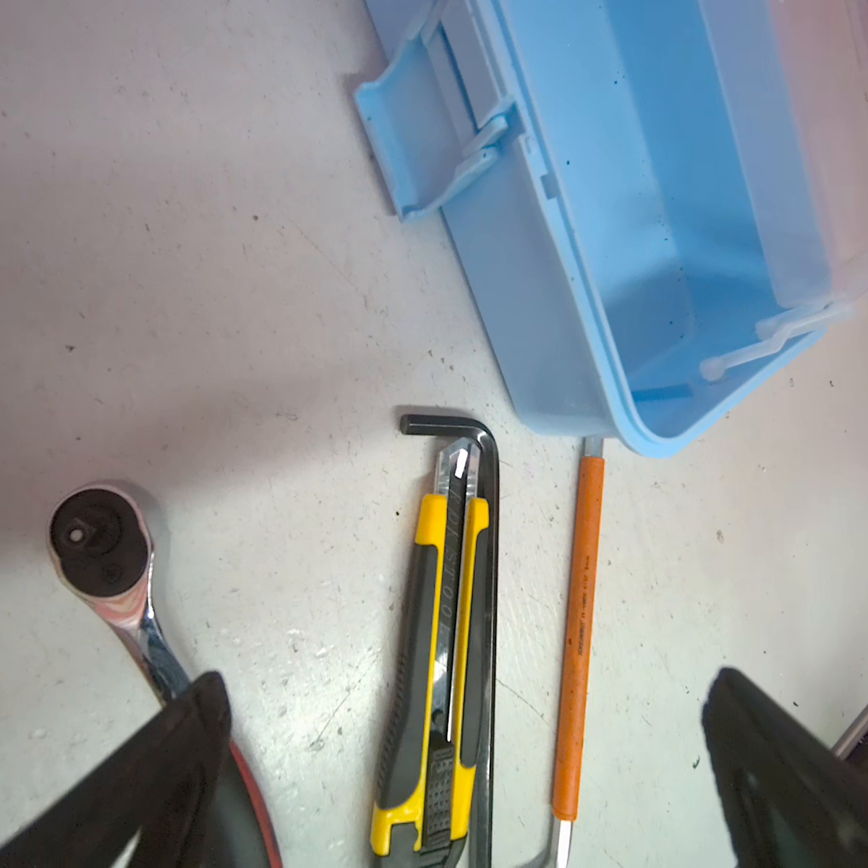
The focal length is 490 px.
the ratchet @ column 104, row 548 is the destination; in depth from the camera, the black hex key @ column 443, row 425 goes closer
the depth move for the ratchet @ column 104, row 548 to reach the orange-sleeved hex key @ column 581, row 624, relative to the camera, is farther
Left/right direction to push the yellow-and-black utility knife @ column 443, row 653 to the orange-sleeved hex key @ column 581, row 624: right.
